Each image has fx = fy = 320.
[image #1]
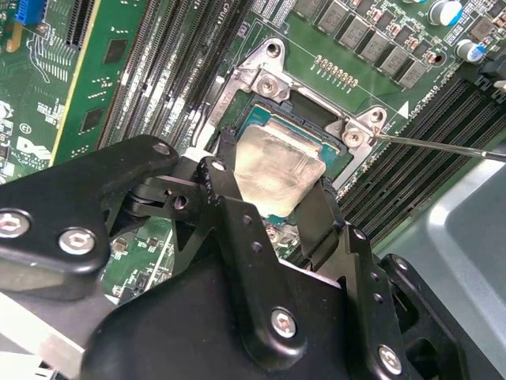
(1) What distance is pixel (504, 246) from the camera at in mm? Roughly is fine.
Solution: 136mm.
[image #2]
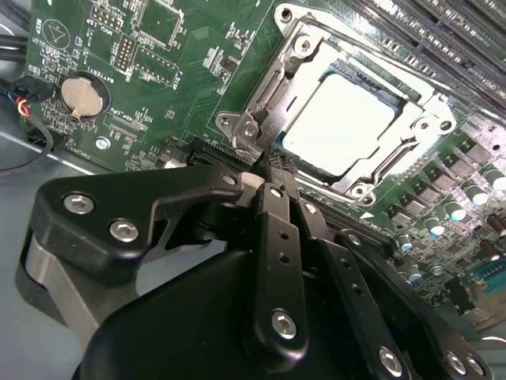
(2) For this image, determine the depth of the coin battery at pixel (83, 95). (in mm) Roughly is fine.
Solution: Depth: 150mm.
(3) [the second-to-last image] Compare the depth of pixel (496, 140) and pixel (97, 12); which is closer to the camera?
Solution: Pretty sure it's pixel (97, 12).
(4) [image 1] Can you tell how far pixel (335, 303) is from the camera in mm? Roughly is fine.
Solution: Depth: 85mm.
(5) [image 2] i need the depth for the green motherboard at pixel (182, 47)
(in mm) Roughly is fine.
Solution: It's 140mm away.
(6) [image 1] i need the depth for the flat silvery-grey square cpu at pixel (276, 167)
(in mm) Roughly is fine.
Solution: 145mm.
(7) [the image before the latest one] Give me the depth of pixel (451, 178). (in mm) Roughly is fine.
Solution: About 162mm.
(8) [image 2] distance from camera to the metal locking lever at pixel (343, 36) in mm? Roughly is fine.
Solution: 130mm from the camera.
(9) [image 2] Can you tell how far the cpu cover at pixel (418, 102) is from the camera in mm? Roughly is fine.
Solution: Somewhere near 146mm.
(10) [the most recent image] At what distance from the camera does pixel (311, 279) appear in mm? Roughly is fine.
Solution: Its depth is about 91mm.
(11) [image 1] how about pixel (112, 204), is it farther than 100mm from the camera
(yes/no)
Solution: no
